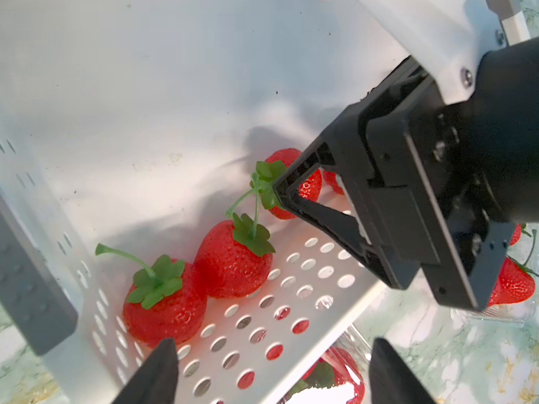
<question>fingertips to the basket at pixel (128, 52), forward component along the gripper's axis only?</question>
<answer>roughly 136 mm</answer>
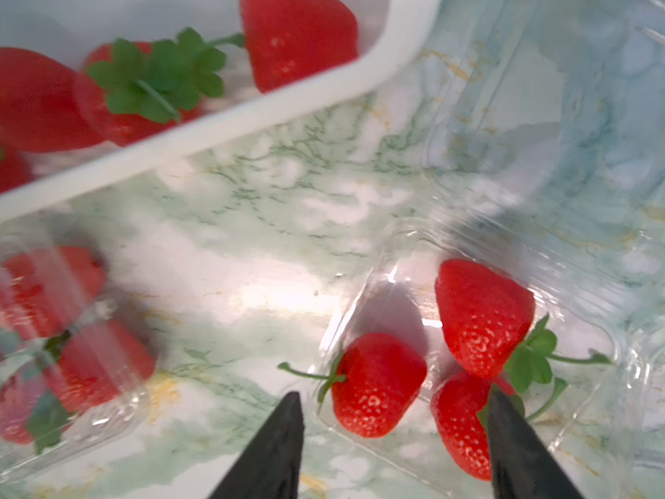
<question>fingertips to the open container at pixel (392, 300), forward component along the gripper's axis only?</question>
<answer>roughly 70 mm</answer>
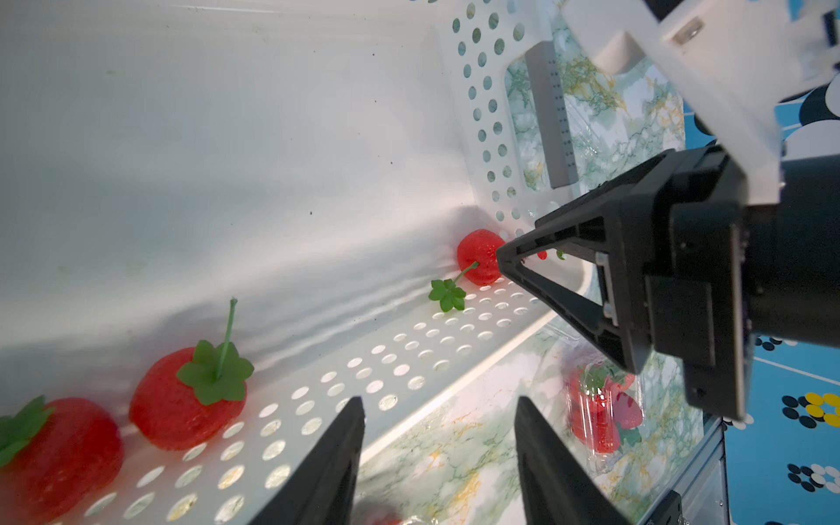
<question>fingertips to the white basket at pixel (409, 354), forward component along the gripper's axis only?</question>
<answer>roughly 62 mm</answer>
